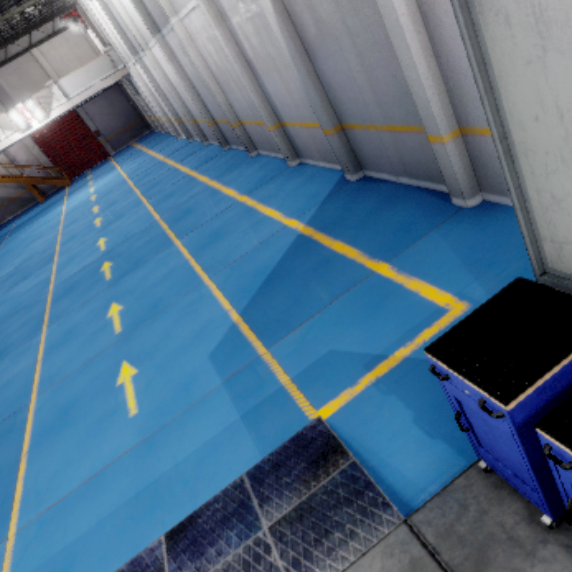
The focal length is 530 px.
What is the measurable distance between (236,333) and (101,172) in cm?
3535

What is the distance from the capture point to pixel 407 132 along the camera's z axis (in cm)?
861

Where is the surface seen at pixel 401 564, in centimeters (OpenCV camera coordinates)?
(79, 193, 331)

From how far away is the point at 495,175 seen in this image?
23.1ft

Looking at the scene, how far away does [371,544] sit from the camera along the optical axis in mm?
3589

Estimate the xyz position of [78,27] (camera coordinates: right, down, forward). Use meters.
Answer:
(-12.50, -15.78, 39.91)

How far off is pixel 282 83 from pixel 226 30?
86.2 inches

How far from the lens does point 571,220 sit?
2.84 m

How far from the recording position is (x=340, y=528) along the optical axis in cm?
392

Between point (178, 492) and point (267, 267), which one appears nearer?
point (178, 492)

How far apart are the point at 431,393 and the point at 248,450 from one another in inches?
84.4

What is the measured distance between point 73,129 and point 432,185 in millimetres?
43203

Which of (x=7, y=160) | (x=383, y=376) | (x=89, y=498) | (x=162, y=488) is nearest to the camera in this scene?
(x=383, y=376)

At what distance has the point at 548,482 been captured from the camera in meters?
2.67

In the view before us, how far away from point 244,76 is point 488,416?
42.0 feet

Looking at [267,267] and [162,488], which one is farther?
[267,267]

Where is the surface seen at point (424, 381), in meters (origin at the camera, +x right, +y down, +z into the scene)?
(1.40, 0.96, 5.07)

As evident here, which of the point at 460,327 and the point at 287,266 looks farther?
the point at 287,266

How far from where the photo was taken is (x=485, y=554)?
3.02 m

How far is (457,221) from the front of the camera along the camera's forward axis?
751 centimetres

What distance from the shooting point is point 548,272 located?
3.31 m

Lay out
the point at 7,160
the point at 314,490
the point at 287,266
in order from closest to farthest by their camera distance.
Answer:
1. the point at 314,490
2. the point at 287,266
3. the point at 7,160

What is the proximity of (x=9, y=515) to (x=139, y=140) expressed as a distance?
137ft
